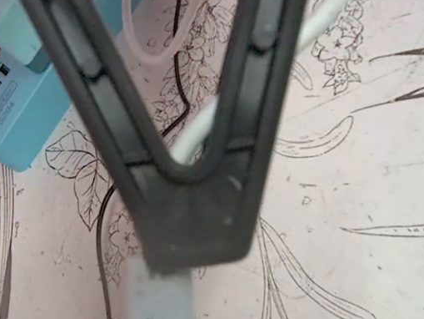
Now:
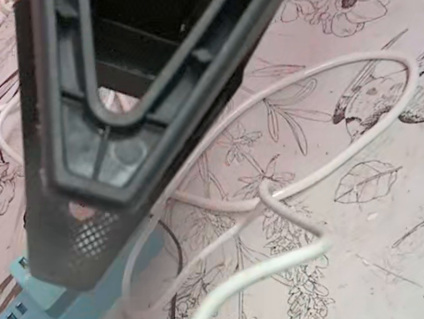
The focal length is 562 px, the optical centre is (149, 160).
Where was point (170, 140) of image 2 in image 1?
moved
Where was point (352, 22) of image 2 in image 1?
out of view
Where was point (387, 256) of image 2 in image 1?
out of view
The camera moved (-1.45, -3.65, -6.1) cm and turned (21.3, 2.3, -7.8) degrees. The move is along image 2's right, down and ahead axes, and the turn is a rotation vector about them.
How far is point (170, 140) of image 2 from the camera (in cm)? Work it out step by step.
Same point in image 1: it moved, so can't triangulate
Estimated depth ≈ 9.7 cm
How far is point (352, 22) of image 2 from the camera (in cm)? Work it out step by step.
Same point in image 1: out of view, so can't triangulate
Estimated depth ≈ 51.3 cm
